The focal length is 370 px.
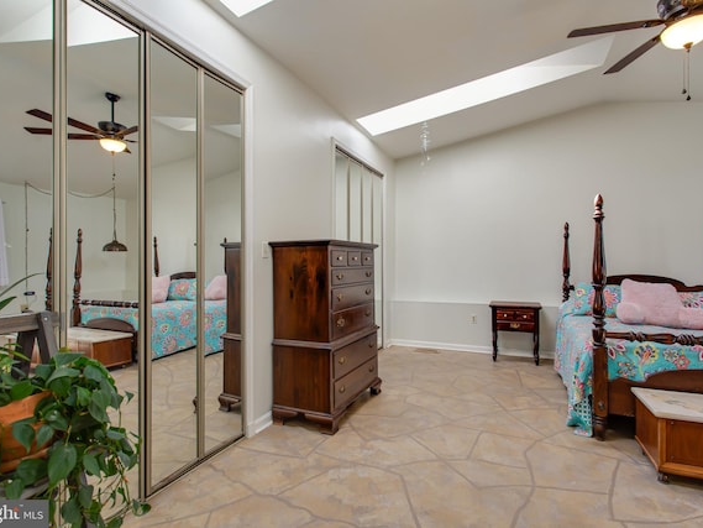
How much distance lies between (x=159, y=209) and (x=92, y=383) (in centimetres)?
115

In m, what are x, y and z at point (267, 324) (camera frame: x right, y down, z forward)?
(-0.59, 0.43, 2.63)

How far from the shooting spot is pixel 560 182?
440 centimetres

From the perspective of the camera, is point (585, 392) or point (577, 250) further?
point (577, 250)

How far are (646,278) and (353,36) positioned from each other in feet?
12.6

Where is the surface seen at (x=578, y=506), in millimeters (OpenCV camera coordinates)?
(1069, 1138, 1734)

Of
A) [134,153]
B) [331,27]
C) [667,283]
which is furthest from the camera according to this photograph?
[667,283]

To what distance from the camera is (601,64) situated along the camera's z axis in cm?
331

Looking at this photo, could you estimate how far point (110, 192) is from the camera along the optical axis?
1.72m

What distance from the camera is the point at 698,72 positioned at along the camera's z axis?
3.31 m

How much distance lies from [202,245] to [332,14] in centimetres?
157

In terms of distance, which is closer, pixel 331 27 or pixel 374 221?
pixel 331 27

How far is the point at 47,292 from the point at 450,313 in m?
4.21

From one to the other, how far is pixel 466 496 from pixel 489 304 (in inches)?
110

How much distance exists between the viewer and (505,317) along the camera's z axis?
4.22m

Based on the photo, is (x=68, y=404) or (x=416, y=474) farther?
(x=416, y=474)

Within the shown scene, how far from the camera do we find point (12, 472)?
2.88 feet

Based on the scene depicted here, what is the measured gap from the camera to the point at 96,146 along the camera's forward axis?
1.67 m

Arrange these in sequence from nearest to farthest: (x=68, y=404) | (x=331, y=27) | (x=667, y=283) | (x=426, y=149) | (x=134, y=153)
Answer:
(x=68, y=404)
(x=134, y=153)
(x=331, y=27)
(x=667, y=283)
(x=426, y=149)

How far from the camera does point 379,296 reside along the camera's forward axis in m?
4.77

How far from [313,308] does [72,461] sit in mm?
1761

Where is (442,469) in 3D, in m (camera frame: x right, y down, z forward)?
(0.51, 1.14, 2.06)

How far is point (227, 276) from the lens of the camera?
234 centimetres
